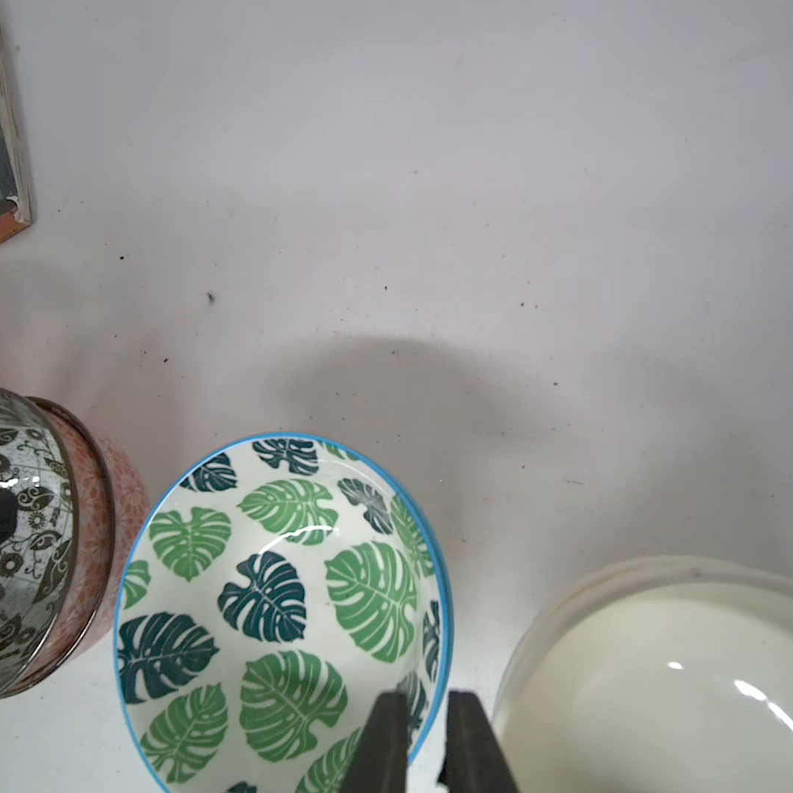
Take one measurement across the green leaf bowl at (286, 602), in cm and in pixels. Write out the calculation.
Real span ≈ 12.5 cm
Edge pixels: (137, 747), (423, 516)
Span in the image = √((423 − 137)² + (747 − 516)²) = 368 px
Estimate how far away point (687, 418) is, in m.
0.209
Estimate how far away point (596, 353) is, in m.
0.222
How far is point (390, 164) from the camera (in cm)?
26.1
